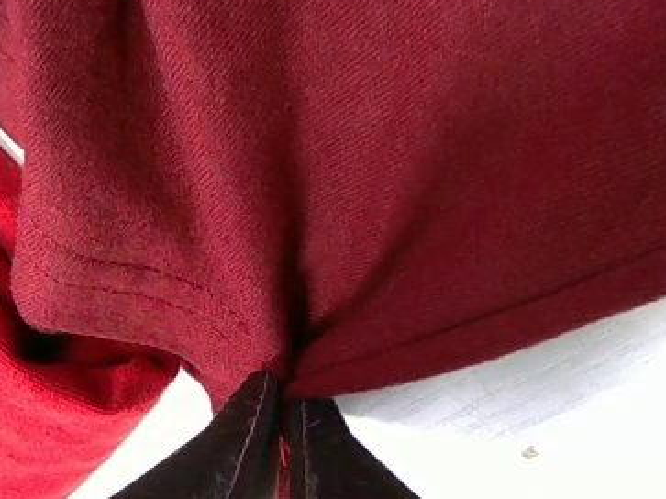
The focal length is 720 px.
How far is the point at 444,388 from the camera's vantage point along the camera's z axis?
0.422ft

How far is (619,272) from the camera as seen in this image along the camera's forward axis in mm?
98

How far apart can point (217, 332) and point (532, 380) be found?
60mm

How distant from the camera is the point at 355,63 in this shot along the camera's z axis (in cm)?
10.4

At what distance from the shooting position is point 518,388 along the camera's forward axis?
0.394 ft

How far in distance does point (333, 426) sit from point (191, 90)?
0.181 ft

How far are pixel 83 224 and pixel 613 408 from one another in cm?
9.4

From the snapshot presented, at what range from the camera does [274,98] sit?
0.361ft

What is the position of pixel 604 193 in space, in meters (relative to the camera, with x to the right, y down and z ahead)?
(0.036, -0.007, 0.096)

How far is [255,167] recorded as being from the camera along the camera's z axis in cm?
11.5

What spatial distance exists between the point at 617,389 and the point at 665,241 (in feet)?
0.091

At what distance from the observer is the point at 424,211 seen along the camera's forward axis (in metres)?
0.112

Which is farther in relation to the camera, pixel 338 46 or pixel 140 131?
pixel 140 131

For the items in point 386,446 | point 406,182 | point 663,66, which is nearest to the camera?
point 663,66

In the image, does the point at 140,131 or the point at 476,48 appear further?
the point at 140,131

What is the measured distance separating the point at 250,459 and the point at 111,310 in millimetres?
54

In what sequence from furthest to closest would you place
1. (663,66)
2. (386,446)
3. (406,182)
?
(386,446)
(406,182)
(663,66)

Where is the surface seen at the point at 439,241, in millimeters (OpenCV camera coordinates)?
(16, -1, 112)

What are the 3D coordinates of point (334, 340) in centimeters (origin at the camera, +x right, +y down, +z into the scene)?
(0.0, 1.6, 12.8)

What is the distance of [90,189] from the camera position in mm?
123

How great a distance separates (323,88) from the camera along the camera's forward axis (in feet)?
0.355

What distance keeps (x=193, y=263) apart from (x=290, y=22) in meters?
0.049

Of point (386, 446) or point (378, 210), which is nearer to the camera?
point (378, 210)
